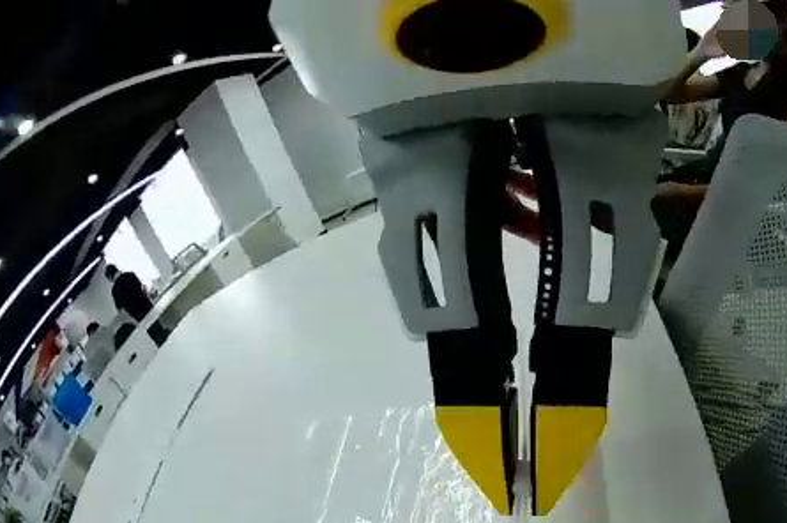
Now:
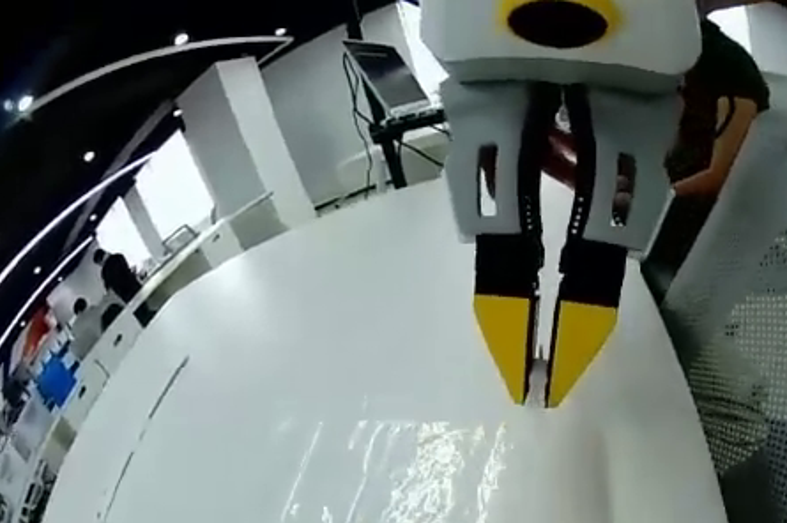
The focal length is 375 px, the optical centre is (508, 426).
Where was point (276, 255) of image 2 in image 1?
[286, 272]
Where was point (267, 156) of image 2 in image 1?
[269, 172]
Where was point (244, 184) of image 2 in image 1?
[251, 200]
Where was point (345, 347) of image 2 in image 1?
[365, 358]
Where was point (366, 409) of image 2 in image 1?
[389, 415]
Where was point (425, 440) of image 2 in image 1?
hidden
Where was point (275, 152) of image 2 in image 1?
[276, 169]
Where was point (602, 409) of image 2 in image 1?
hidden
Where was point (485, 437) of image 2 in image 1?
hidden
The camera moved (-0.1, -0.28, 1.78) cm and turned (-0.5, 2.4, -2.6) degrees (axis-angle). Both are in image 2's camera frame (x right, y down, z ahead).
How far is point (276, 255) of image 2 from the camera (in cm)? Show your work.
In image 1: (286, 272)
Lens distortion: too large to triangulate
Estimated depth ≈ 54.9 cm
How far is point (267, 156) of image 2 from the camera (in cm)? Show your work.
In image 1: (269, 172)
Lens distortion: too large to triangulate
Estimated depth ≈ 260.2 cm
